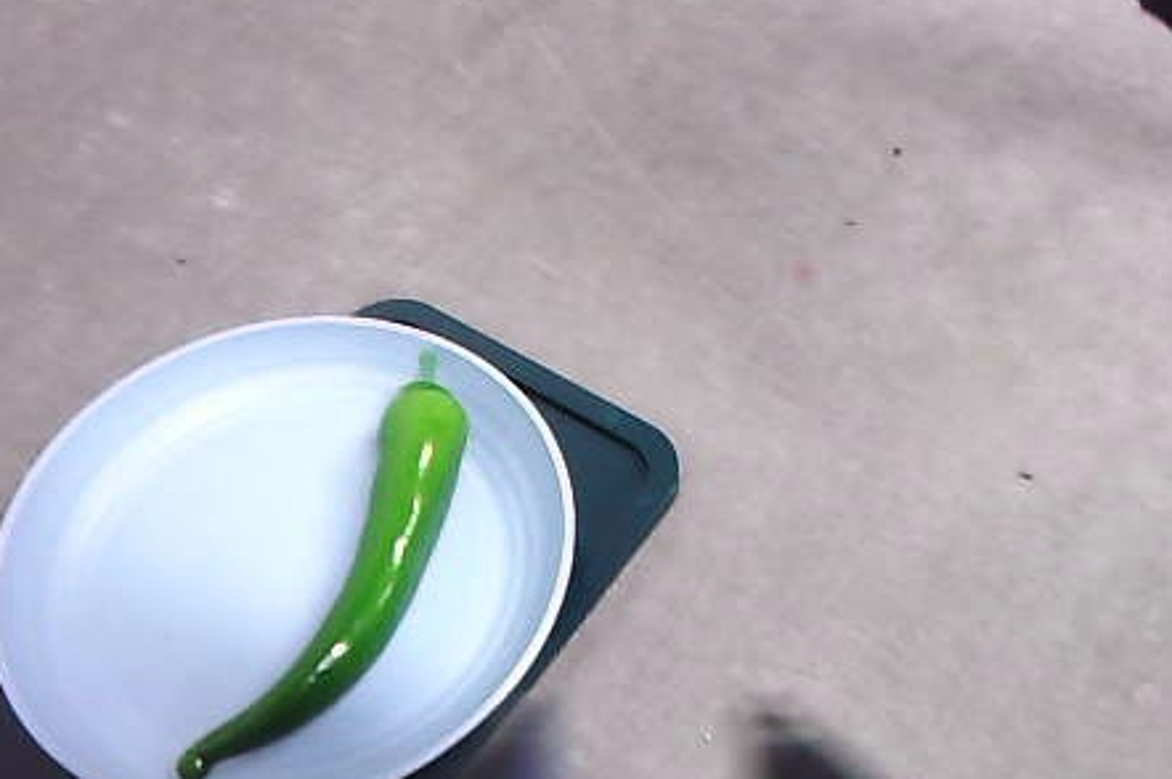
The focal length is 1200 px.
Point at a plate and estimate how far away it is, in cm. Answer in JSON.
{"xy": [128, 573], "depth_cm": 44.2}
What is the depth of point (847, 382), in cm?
48.7
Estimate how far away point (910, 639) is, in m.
0.42
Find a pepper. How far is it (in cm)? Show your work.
Pixel: (372, 573)
Edges: (253, 752), (460, 403)
Span in the image = √((460 − 253)² + (752 − 403)²) = 406 px
Real span ≈ 14.8 cm
Depth = focal length × real span ÷ span in the image = 1200 × 14.8 ÷ 406 = 43.7 cm
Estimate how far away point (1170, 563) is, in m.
0.44
